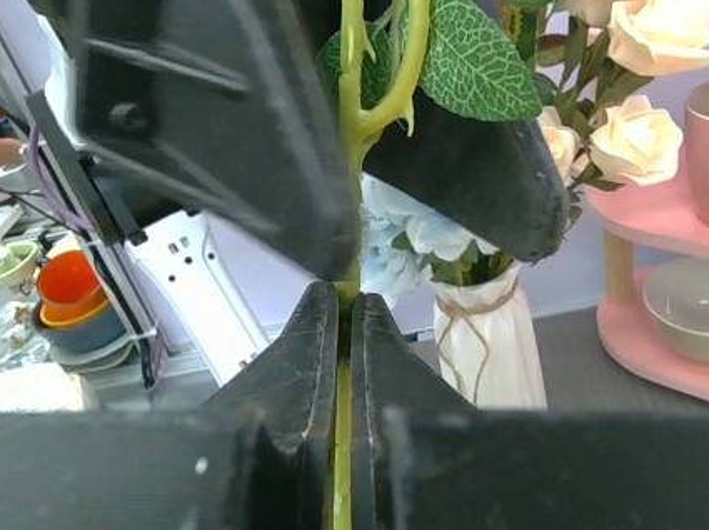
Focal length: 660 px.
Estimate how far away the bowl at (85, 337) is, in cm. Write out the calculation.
Actual size ≈ 12.1 cm
Opposite edges: (35, 327), (123, 330)
Apparent size = √((123 − 35)² + (330 − 327)²) = 88 px
Distance from the camera = focal length × actual size / apparent size = 660 × 12.1 / 88 = 90.8 cm
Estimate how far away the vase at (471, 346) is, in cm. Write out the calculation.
Actual size ≈ 7.6 cm
Opposite edges: (437, 354), (535, 334)
Apparent size = √((535 − 437)² + (354 − 334)²) = 100 px
Distance from the camera = focal length × actual size / apparent size = 660 × 7.6 / 100 = 50.2 cm
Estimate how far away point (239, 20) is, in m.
0.113
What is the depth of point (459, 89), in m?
0.127
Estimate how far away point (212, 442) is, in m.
0.034
